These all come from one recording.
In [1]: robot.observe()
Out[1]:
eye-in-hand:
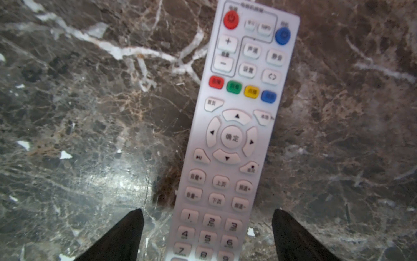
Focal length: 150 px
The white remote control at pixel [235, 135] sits 88mm from the camera.
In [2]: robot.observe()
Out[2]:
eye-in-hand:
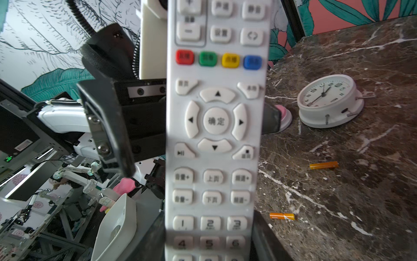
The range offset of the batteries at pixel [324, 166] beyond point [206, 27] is 205mm.
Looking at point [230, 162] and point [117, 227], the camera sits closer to point [230, 162].
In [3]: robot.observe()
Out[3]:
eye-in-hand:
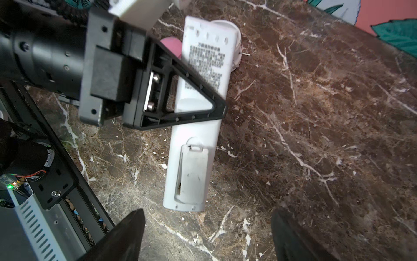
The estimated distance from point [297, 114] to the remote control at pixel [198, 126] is 273mm.
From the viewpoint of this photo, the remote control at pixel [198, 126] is 145mm away.
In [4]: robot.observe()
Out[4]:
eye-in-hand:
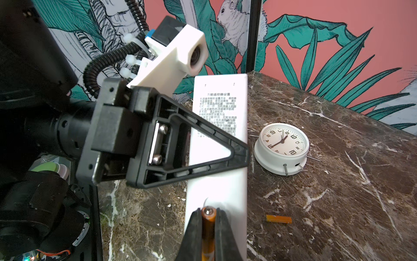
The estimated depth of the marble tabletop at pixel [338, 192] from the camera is 290mm.
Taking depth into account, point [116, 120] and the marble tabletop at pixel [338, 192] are 393mm apart.
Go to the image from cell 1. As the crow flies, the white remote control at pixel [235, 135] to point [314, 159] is 71mm.
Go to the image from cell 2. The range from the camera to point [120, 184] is 872mm.
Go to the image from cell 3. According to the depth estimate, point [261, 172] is 289mm from the camera.
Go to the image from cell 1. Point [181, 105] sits 103mm from the camera.
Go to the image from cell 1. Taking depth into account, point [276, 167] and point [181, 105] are 83mm apart.
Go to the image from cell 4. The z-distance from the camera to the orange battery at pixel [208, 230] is 85mm.
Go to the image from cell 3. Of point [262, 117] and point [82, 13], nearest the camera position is point [82, 13].
